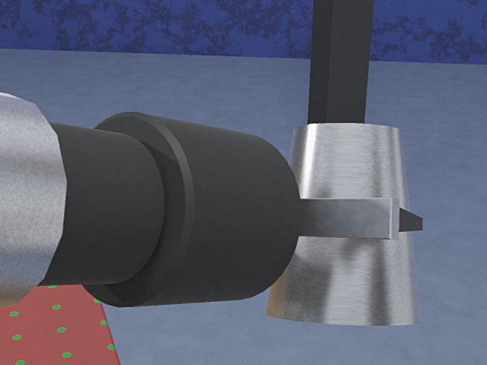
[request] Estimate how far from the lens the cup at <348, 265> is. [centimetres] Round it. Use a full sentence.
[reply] The estimated depth of the cup at <348, 265> from the camera is 33 cm.
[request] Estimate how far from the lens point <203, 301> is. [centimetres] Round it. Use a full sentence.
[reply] The estimated depth of point <203, 301> from the camera is 28 cm.
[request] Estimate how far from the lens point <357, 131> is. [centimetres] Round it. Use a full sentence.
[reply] The estimated depth of point <357, 131> from the camera is 34 cm.
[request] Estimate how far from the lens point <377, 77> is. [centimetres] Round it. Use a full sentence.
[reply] The estimated depth of point <377, 77> from the camera is 331 cm.
